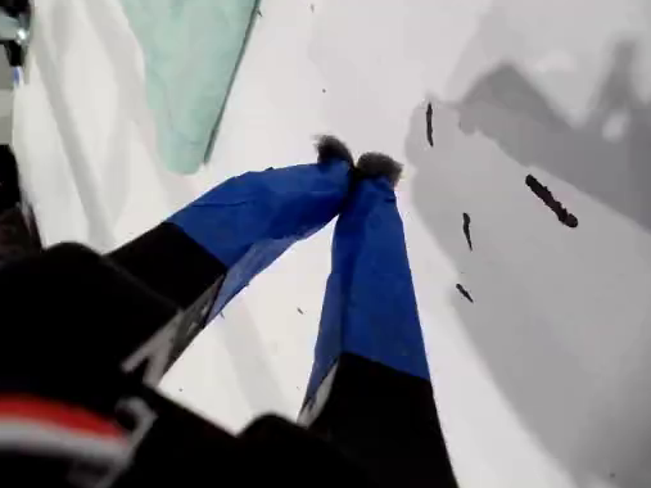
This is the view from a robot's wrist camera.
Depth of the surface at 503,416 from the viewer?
5.8 in.
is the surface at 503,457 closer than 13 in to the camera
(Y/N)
Y.
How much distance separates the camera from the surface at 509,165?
5.1 in.
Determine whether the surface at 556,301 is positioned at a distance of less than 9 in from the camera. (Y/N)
Y.
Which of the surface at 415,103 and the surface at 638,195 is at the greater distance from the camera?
The surface at 415,103.
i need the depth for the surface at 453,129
5.4 in.
